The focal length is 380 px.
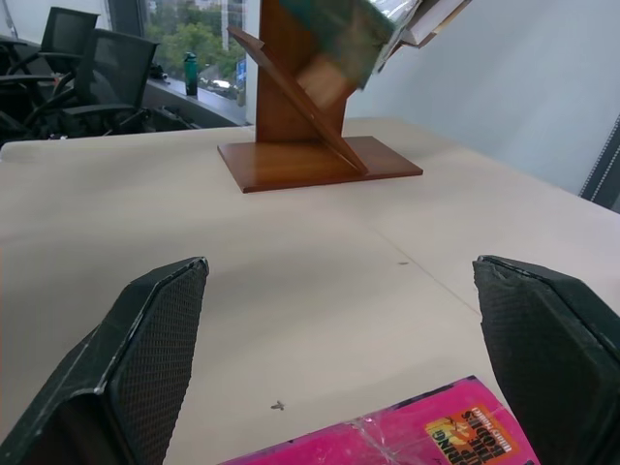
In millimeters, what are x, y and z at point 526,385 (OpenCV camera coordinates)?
(43, 30, 75)

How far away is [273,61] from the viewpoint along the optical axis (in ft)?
1.370

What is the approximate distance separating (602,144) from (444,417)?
0.695 meters

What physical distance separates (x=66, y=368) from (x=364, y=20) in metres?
0.485

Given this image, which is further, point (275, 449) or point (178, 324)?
point (275, 449)

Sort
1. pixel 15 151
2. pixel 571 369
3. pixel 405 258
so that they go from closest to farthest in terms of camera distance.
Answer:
pixel 571 369
pixel 405 258
pixel 15 151

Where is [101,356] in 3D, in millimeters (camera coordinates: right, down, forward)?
(-33, 20, 61)

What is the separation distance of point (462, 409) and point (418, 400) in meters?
0.024

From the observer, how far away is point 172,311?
0.259 feet

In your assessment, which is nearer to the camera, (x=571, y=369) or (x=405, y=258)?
(x=571, y=369)

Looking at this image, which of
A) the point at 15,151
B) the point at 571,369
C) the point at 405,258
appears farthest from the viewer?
the point at 15,151

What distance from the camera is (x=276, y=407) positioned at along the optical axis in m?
0.233

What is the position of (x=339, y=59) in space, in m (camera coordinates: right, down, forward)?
(0.044, -0.234, 0.518)

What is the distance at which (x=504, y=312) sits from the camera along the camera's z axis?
8.5cm

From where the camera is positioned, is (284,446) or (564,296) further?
(284,446)

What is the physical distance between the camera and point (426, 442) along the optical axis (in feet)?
0.658

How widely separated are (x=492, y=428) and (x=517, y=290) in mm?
169

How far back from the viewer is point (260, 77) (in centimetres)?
56.9

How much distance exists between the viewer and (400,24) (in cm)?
42.7

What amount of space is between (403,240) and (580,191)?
0.507 meters

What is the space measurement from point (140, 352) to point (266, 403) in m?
0.189

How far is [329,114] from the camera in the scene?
21.28 inches

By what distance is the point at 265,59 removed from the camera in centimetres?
42.3
